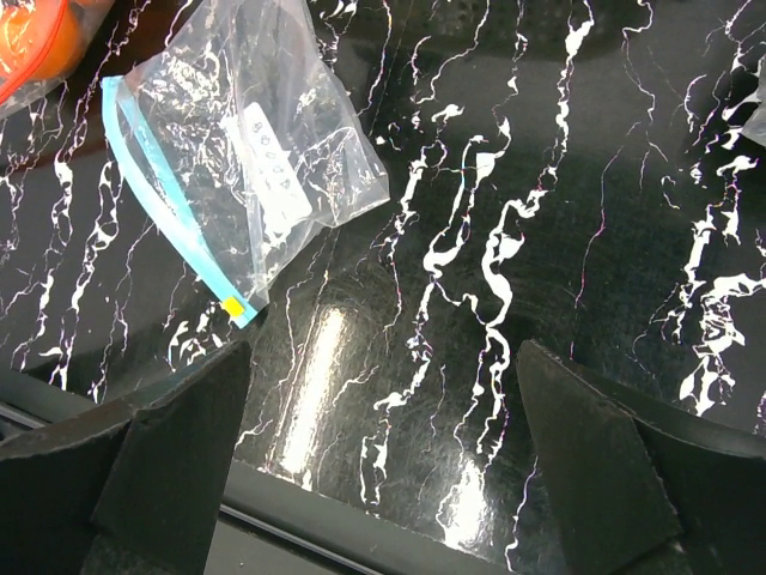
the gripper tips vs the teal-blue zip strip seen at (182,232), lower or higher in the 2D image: lower
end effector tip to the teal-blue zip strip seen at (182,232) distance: 247 millimeters
